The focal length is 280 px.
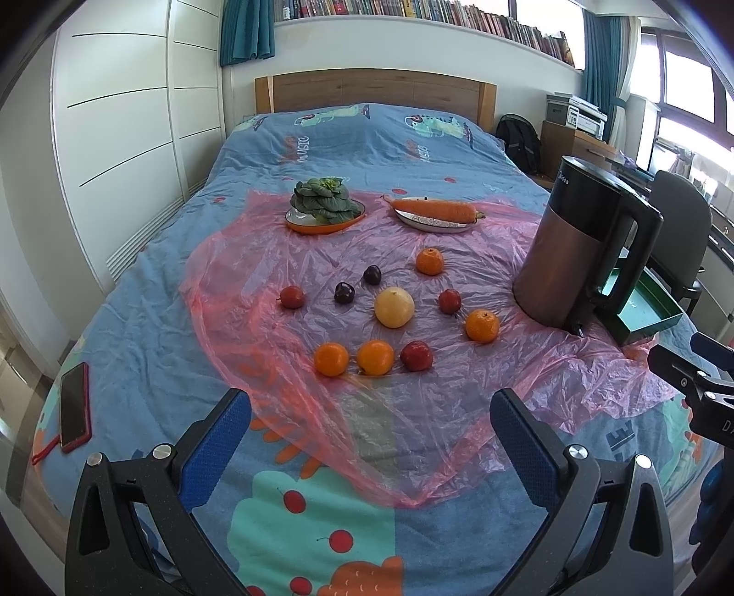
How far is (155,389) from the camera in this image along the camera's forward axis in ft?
0.872

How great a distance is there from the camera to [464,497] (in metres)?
0.195

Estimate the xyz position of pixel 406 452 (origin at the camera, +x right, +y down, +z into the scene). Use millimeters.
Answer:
(34, 129, 230)

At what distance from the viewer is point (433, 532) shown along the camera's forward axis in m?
0.175

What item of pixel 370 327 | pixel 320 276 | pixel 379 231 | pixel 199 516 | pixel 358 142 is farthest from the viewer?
pixel 358 142

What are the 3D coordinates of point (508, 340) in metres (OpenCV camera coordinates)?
(0.178, 0.039, 0.325)

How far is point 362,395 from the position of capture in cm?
27.4

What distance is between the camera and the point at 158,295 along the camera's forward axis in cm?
39.5

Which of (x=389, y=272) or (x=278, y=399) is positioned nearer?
(x=278, y=399)

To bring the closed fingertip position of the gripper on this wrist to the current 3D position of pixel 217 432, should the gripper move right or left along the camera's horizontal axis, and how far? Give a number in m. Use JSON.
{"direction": "left", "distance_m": 0.051}

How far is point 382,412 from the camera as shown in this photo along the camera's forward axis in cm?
26.1

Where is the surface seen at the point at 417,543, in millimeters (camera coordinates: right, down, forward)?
(41, 192, 170)

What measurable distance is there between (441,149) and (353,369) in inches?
47.72

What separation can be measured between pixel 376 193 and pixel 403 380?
0.491 metres

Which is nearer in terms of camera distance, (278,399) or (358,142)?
(278,399)

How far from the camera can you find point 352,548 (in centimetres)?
16.8

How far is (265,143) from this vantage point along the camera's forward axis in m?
1.021

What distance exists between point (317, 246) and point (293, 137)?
0.888 metres

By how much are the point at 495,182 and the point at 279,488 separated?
110.7 centimetres

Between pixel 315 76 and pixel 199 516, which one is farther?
pixel 315 76

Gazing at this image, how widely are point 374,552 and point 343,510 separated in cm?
4.7

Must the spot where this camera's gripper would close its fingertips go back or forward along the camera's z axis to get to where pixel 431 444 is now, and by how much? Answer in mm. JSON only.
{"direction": "forward", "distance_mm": 105}

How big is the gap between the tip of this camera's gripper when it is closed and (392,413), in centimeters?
14.7

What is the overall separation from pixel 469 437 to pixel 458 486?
2.02 inches

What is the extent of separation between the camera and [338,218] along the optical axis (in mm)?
544

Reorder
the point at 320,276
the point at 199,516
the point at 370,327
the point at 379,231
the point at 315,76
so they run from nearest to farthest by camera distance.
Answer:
1. the point at 199,516
2. the point at 370,327
3. the point at 320,276
4. the point at 379,231
5. the point at 315,76

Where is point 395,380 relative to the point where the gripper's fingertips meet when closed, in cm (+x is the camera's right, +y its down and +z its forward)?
(2.9, 3.9, 15.9)
